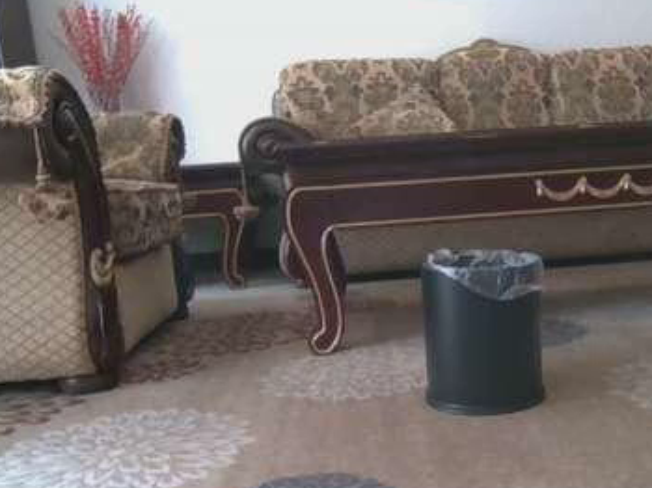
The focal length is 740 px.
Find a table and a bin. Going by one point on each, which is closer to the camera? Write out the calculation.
Table: pixel (613, 170), depth ≈ 180.0 cm
Bin: pixel (483, 330), depth ≈ 126.7 cm
Comparison: 126.7 < 180.0
Closer to the camera: bin
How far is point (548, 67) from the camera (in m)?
3.500
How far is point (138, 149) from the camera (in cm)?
222.1
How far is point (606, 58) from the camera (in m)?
3.469
